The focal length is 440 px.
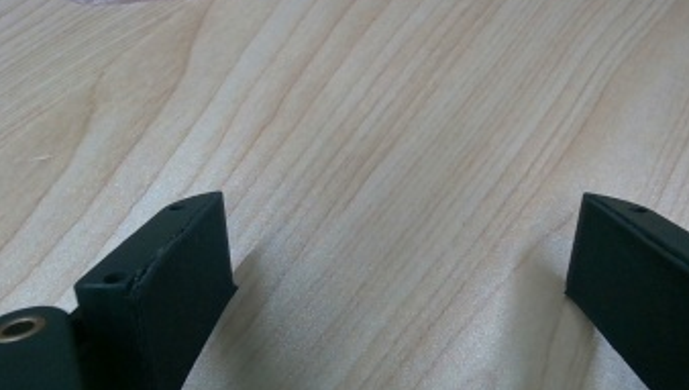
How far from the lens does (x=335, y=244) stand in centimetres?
10.6

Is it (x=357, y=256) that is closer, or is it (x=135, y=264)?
(x=135, y=264)

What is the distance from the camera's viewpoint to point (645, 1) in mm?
143

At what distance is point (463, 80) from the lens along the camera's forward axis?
0.13m

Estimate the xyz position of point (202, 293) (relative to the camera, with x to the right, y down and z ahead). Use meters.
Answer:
(-0.025, 0.018, 0.079)

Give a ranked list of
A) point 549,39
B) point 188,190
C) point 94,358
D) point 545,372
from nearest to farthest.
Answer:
point 94,358
point 545,372
point 188,190
point 549,39

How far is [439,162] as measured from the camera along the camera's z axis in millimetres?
116

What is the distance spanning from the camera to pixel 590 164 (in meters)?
0.11

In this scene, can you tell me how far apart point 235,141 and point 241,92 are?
0.02 m

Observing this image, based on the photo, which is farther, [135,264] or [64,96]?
[64,96]

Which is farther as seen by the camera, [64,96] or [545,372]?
[64,96]

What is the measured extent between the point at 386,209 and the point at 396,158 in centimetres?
1.5

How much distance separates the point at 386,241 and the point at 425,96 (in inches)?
1.82

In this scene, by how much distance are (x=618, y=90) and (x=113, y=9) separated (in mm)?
159

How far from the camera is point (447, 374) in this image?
0.09m

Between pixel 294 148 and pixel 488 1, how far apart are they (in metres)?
0.08

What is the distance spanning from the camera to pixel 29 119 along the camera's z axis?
12.7 centimetres

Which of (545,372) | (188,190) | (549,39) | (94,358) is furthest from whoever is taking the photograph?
(549,39)

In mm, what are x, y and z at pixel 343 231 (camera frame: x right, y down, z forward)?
(0, 9, 108)

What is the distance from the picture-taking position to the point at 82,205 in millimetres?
114

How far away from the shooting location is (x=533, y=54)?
0.13m

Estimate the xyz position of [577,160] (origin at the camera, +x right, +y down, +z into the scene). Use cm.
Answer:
(6.2, -0.9, 11.5)
